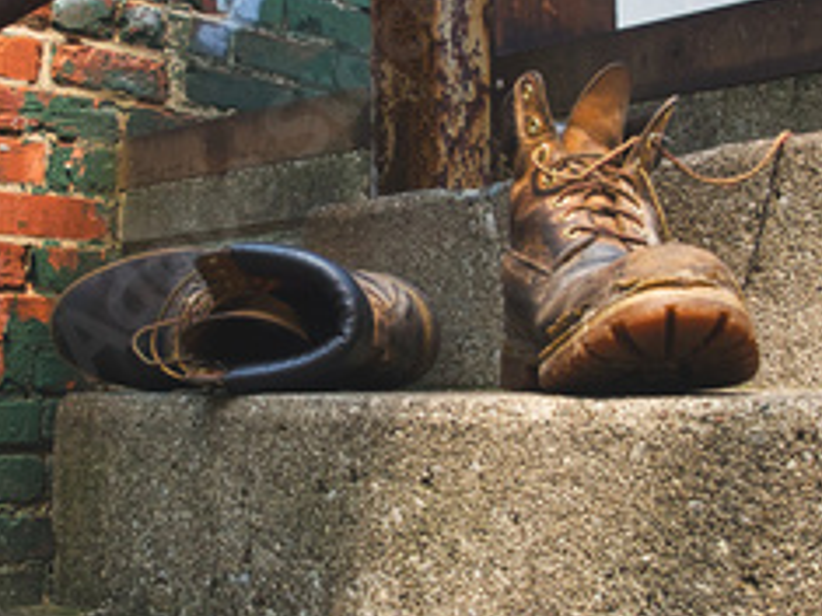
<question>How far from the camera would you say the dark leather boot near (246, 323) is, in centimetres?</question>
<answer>roughly 154.2cm</answer>
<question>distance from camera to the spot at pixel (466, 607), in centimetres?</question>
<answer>roughly 118.2cm</answer>
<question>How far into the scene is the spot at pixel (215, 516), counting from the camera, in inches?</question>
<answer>roughly 56.6in</answer>
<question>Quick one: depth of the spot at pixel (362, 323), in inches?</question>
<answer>roughly 56.6in</answer>
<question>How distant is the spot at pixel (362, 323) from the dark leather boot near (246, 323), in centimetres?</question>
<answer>roughly 14.6cm</answer>
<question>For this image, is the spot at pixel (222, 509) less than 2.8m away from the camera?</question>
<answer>yes</answer>
